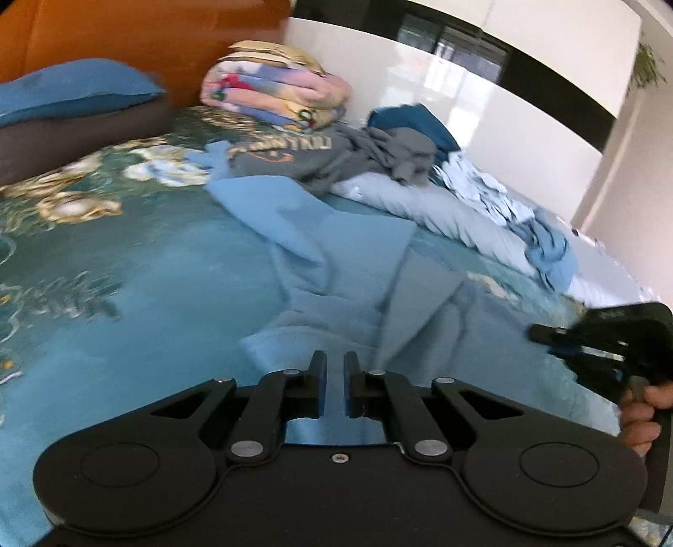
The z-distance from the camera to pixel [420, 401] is 8.1 cm.
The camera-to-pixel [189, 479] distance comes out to 4.5 cm.
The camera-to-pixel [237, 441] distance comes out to 6.0 cm.
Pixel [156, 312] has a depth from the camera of 20.4 cm.
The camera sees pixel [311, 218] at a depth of 35.5 cm.
